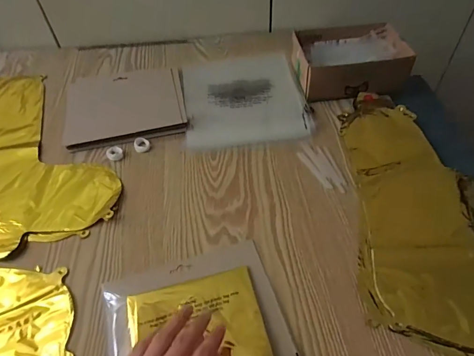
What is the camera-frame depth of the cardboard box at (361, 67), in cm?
65.1
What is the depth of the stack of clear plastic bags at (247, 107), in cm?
64.2
